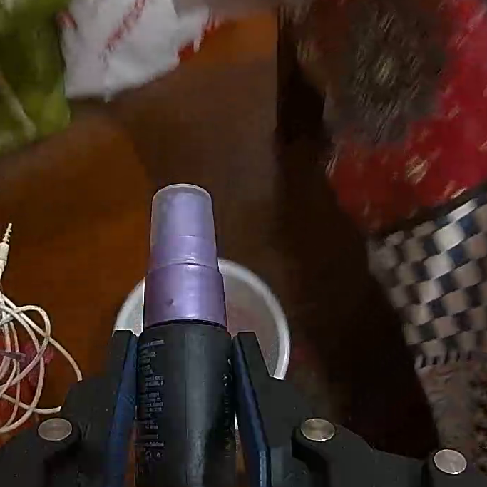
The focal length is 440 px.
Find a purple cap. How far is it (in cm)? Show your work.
Position in the image: (185, 279)
Endpoints: (150, 256), (216, 254)
Apparent size = √((216 - 150)² + (256 - 254)²) = 66 px
True size ≈ 1.9 cm
Distance from the camera = focal length × true size / apparent size = 440 × 1.9 / 66 = 12.7 cm
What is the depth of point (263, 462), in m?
0.072
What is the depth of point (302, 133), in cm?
68.5
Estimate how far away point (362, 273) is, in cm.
62.5
